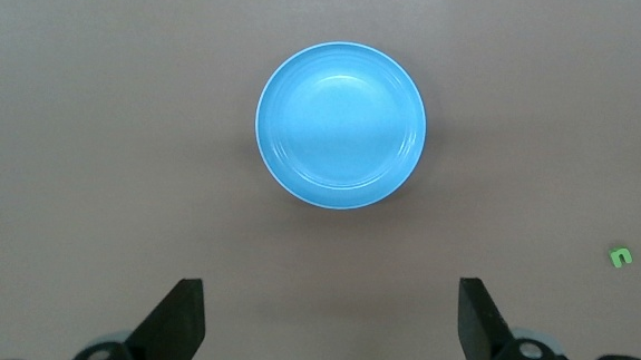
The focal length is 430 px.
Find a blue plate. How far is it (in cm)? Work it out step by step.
Pixel: (341, 126)
Edges: (255, 125), (426, 125)
Span in the image = 426 − 255 = 171 px
Physical span ≈ 19.7 cm
Depth = focal length × physical span ÷ span in the image = 430 × 19.7 ÷ 171 = 49.5 cm
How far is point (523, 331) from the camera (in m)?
0.570
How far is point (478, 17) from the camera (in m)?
0.504
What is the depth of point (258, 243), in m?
0.548
